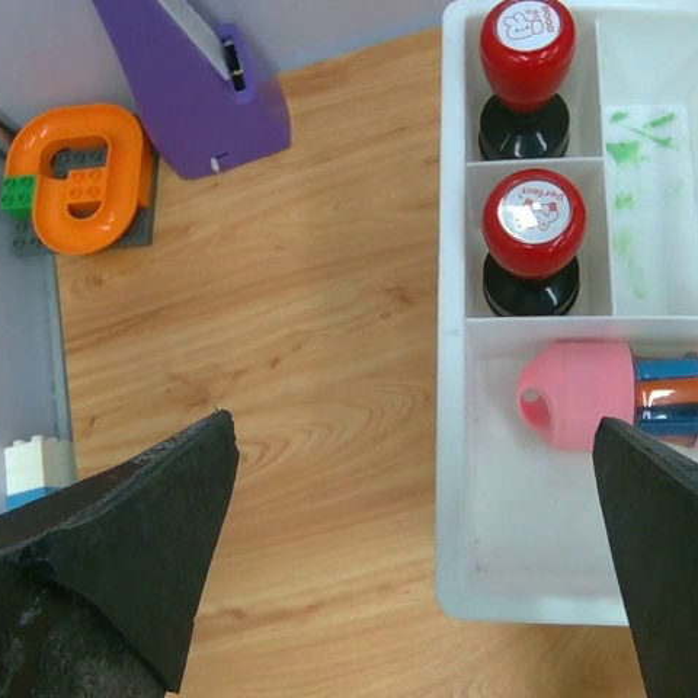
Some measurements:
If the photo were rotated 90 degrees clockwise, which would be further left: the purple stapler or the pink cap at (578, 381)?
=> The pink cap
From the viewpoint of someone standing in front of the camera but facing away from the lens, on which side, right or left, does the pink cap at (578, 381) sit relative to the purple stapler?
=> Right
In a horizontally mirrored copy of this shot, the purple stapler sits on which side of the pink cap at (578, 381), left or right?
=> Right
